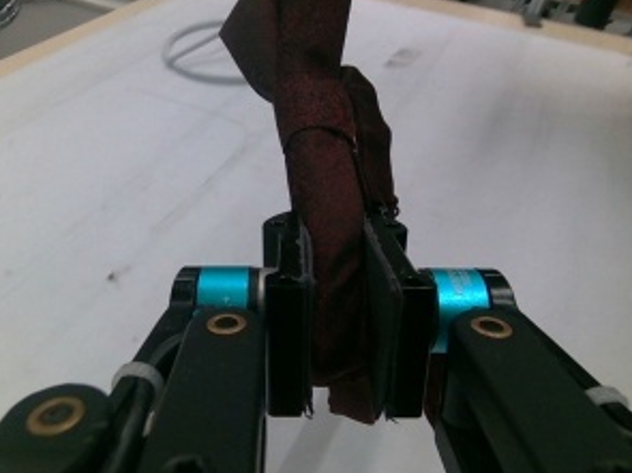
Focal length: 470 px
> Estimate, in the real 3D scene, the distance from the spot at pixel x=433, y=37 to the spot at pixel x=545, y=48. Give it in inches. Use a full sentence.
Going straight from the spot at pixel x=433, y=37 to the spot at pixel x=545, y=48 covers 4.7in.
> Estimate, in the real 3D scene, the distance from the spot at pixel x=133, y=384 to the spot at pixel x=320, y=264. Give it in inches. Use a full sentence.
Going straight from the spot at pixel x=133, y=384 to the spot at pixel x=320, y=264 covers 1.6in.
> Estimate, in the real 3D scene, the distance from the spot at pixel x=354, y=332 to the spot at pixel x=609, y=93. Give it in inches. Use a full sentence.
Going straight from the spot at pixel x=354, y=332 to the spot at pixel x=609, y=93 covers 18.3in.
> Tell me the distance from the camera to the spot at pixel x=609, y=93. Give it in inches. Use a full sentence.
The spot at pixel x=609, y=93 lies at roughly 17.5in from the camera.
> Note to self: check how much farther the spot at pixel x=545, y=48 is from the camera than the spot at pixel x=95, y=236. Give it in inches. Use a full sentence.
The spot at pixel x=545, y=48 sits deeper in the scene than the spot at pixel x=95, y=236, by 9.4in.
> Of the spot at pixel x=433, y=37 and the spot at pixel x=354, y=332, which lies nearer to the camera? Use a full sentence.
Weighing the spot at pixel x=433, y=37 against the spot at pixel x=354, y=332 for camera distance, the nearer is the spot at pixel x=354, y=332.
